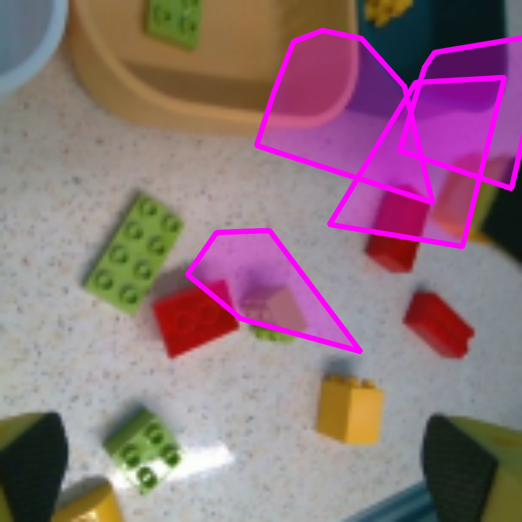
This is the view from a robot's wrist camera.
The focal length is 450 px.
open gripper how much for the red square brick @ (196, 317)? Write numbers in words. Three centimetres
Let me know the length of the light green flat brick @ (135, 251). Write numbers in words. Six centimetres
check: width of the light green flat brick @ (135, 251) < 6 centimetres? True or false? True
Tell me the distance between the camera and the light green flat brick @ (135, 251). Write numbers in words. Twenty-five centimetres
